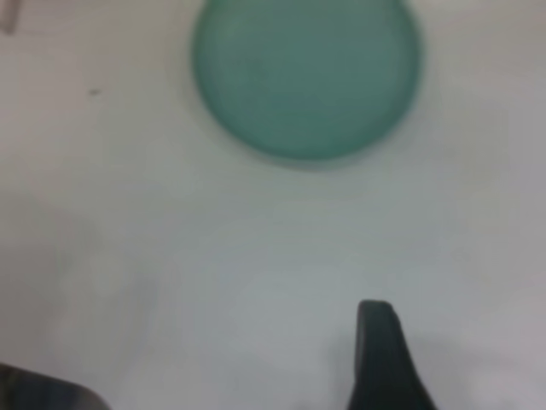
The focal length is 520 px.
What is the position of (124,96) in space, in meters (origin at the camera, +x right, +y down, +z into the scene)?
(-0.132, -0.103, 0.479)

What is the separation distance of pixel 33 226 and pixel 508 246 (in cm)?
39.7

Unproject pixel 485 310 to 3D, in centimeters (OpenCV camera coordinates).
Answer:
(17.1, 7.9, 41.1)

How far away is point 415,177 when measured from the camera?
444mm

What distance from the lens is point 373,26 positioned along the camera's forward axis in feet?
1.570

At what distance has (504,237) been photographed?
1.397 feet

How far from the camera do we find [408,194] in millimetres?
440

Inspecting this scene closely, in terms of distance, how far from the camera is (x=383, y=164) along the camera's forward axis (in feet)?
1.472

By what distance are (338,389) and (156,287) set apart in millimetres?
167

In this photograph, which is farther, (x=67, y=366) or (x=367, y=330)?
(x=67, y=366)

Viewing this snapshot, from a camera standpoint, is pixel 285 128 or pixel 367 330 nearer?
pixel 367 330

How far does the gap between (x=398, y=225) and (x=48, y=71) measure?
350 mm

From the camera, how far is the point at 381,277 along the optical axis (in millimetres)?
423

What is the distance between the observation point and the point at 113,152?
1.526 feet

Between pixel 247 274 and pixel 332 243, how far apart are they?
7.5 cm

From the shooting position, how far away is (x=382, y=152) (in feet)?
1.482

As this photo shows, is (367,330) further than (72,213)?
No
